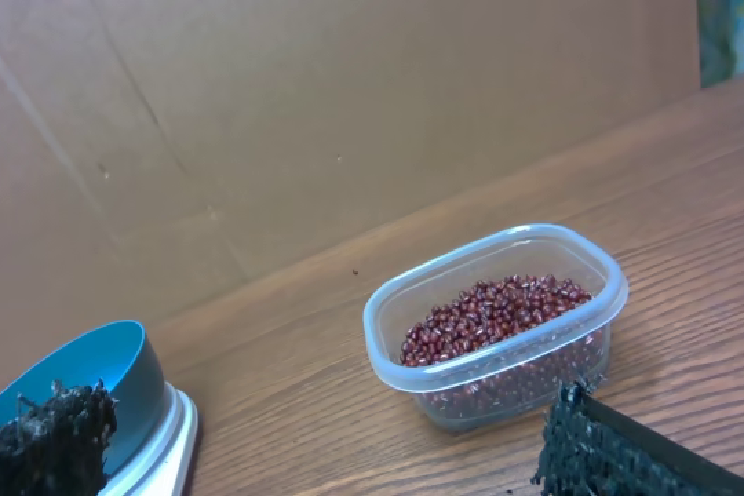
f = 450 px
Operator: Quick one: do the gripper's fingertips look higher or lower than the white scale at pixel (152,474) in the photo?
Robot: In the photo, the gripper's fingertips appear higher than the white scale at pixel (152,474).
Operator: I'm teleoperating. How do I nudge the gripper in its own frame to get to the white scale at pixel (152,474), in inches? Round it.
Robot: Head 6 inches left, 9 inches down and 7 inches forward.
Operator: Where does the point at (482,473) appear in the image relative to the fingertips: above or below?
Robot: In the image, the point at (482,473) is below the fingertips.
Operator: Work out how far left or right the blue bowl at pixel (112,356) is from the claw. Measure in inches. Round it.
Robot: Around 9 inches left.
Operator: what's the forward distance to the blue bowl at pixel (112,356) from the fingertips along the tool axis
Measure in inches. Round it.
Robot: 11 inches more.
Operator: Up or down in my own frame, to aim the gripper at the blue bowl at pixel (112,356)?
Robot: In the end effector's frame, the vertical direction toward the blue bowl at pixel (112,356) is down.
